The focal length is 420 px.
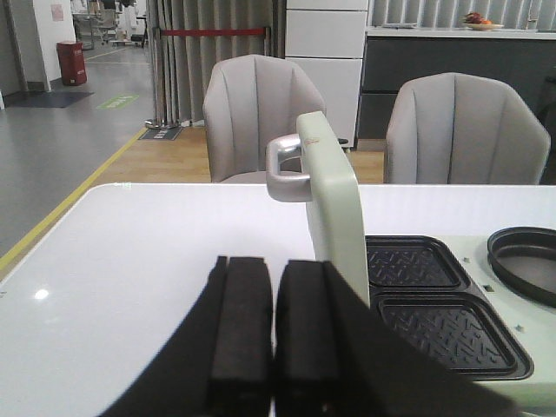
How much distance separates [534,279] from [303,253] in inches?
12.19

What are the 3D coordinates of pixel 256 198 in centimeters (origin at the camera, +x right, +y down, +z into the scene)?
(-4.4, 1.8, 85.1)

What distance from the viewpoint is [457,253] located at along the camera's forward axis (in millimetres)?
562

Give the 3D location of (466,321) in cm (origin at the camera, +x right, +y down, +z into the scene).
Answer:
(19.6, 13.9, 45.0)

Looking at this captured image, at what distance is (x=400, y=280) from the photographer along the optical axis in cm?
51.6

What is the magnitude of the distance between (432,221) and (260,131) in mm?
1117

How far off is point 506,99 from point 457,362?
1.172 meters

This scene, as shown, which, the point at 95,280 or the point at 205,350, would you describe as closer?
the point at 205,350

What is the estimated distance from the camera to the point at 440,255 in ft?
1.837

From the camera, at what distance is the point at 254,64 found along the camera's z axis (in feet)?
5.745

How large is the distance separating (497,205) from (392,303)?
0.486m

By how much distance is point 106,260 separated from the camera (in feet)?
2.103

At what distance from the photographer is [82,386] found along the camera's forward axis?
43.2 centimetres

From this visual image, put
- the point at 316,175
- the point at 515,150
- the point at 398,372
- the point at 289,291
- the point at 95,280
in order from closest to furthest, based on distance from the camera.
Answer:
the point at 398,372 < the point at 289,291 < the point at 316,175 < the point at 95,280 < the point at 515,150

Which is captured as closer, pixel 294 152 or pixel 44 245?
pixel 294 152

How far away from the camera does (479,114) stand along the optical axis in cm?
136.4

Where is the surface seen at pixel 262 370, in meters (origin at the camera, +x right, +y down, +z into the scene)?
(-0.003, 0.032, 0.076)

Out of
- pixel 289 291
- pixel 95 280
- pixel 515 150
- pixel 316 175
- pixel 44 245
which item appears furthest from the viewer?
pixel 515 150

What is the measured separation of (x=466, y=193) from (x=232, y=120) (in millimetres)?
1036

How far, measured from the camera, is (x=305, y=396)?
0.078 meters

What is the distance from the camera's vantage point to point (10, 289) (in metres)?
0.571

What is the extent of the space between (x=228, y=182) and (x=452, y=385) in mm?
1646

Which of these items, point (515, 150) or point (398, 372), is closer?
point (398, 372)
